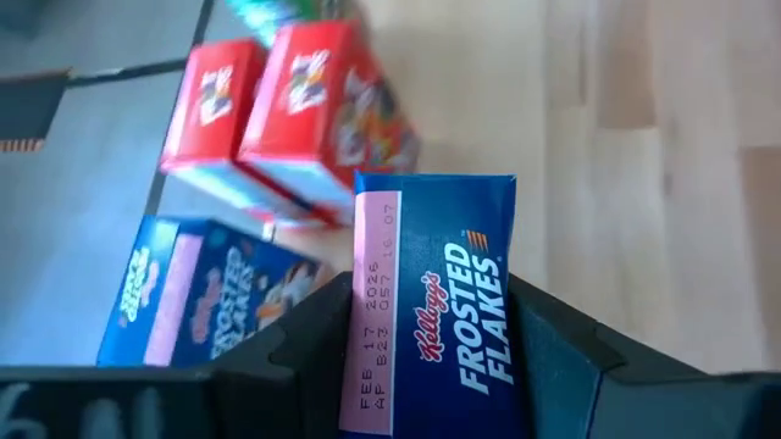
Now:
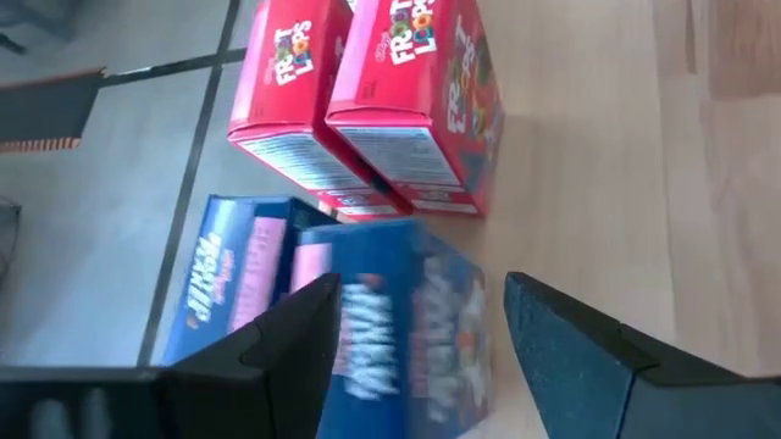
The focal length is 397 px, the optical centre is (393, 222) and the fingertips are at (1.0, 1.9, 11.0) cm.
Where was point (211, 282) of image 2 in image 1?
[140, 288]
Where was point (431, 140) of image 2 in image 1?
[325, 173]
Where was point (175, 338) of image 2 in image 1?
[108, 335]
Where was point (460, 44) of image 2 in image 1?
[350, 93]
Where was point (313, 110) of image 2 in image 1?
[230, 145]
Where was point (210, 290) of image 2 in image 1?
[139, 295]
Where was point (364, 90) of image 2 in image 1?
[267, 134]
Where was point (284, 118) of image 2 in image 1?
[208, 151]
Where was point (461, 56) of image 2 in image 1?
[355, 102]
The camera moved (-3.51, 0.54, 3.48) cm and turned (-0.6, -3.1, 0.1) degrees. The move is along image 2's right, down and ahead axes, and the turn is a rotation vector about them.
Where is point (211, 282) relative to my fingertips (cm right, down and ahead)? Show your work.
Match in image 1: (140, 288)
Lens distortion: small
Without the rotation = (140, 288) rotated by (0.6, 3.1, -0.1) degrees = (170, 282)
Shift in x = 170 − 211 = -41 px
Pixels from centre = 170 − 393 = -223 px
Depth = (focal length × move right − pixels from centre × move ahead) ÷ shift = (397 × (-3.51) − (-223) × 3.48) ÷ (-41) = (-1393.47 − (-776.04)) ÷ (-41) = -617.43 ÷ (-41) = 15.1 cm
Right of the camera = (x − centre x) × depth ÷ focal length = (211 − 393) × 15.1 ÷ 397 = -6.9 cm
Down from the camera = (y − centre y) × depth ÷ focal length = (282 − 222) × 15.1 ÷ 397 = 2.3 cm
From the fingertips = (right, down, depth) − fingertips = (-6.9, 2.3, 15.1) − (1.0, 1.9, 11.0) = (-7.9, 0.4, 4.1) cm
Between the fingers? no
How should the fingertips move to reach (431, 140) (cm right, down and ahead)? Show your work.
Match in image 1: (325, 173)
Lens distortion: small
Without the rotation = (325, 173) rotated by (0.6, 3.1, -0.1) degrees = (347, 169)
Shift in x = 347 − 431 = -84 px
Pixels from centre = 347 − 393 = -46 px
Depth = (focal length × move right − pixels from centre × move ahead) ÷ shift = (397 × (-3.51) − (-46) × 3.48) ÷ (-84) = (-1393.47 − (-160.08)) ÷ (-84) = -1233.39 ÷ (-84) = 14.7 cm
Right of the camera = (x − centre x) × depth ÷ focal length = (431 − 393) × 14.7 ÷ 397 = 1.4 cm
Down from the camera = (y − centre y) × depth ÷ focal length = (140 − 222) × 14.7 ÷ 397 = -3.0 cm
From the fingertips = (right, down, depth) − fingertips = (1.4, -3.0, 14.7) − (1.0, 1.9, 11.0) = (0.4, -4.9, 3.7) cm
Between the fingers? no
